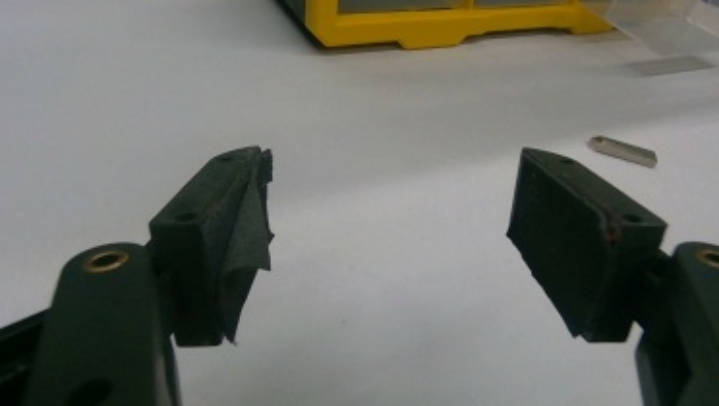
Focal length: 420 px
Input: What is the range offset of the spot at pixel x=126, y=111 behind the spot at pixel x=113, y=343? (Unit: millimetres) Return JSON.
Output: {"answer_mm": 168}
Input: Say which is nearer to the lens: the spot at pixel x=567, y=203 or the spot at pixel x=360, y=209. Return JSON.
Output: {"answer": "spot at pixel x=567, y=203"}
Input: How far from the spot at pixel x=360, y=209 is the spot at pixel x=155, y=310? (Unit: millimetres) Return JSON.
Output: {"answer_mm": 132}
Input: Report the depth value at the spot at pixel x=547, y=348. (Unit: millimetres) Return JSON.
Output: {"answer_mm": 148}
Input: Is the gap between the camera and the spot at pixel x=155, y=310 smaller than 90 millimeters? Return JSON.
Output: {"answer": true}
